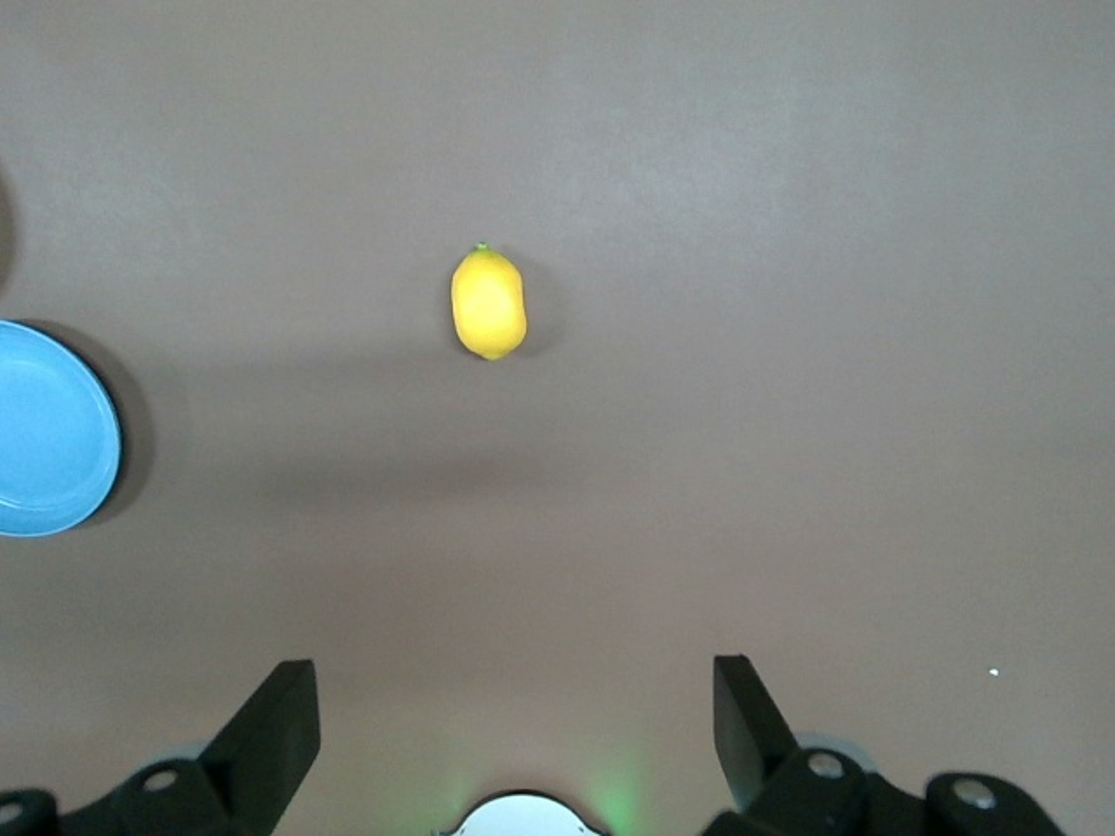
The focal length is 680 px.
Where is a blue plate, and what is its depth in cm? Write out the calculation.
Position in the image: (60, 427)
Edge pixels: (60, 343), (60, 530)
Size in the image = 530 - 343 = 187 px
Real size ≈ 17.4 cm
Depth = focal length * real size / size in the image = 680 * 17.4 / 187 = 63.3 cm
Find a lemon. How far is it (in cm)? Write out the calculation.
Position in the image: (490, 314)
Edge pixels: (480, 243), (495, 358)
Size in the image = sqrt((495 - 480)^2 + (358 - 243)^2) = 116 px
Real size ≈ 9.2 cm
Depth = focal length * real size / size in the image = 680 * 9.2 / 116 = 53.9 cm
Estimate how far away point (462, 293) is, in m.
0.51
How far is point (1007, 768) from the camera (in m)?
0.69
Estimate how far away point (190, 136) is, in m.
0.55
